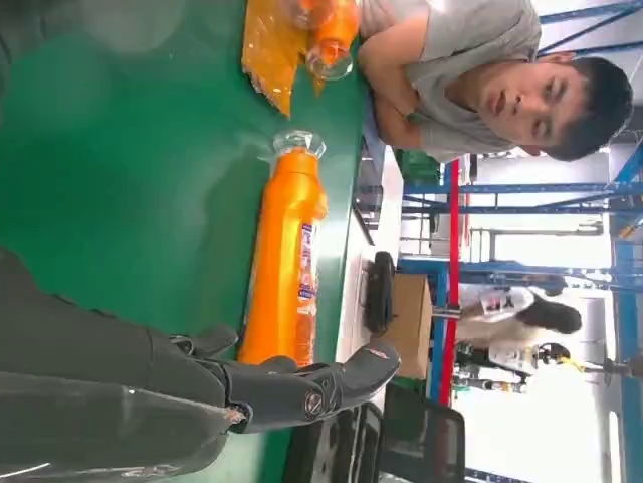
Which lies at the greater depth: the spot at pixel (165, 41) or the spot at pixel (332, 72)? The spot at pixel (332, 72).
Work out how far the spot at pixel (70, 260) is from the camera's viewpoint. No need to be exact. 10 inches.
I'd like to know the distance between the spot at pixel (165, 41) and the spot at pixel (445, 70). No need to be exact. 25 inches.
